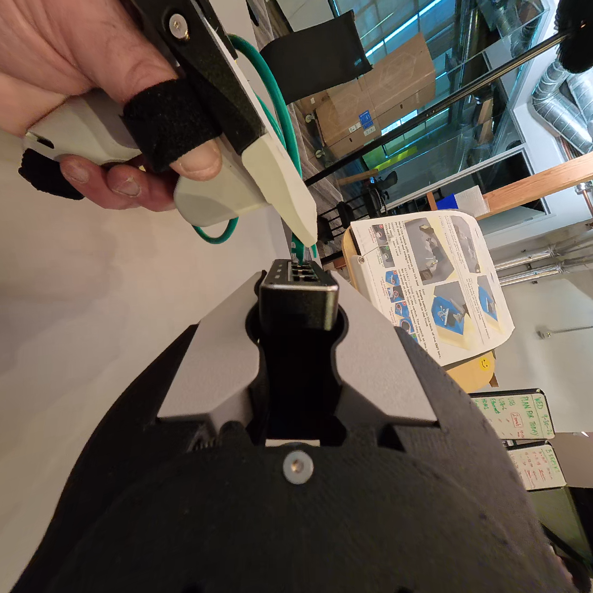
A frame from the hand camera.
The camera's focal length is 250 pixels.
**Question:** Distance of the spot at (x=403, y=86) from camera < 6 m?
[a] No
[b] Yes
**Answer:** [b]

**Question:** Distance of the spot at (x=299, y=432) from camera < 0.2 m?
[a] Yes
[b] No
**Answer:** [a]

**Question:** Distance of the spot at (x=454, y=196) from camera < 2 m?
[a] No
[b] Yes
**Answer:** [b]

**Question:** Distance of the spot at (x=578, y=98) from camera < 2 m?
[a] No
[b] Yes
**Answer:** [a]

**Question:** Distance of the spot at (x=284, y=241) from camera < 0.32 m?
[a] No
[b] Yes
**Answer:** [a]

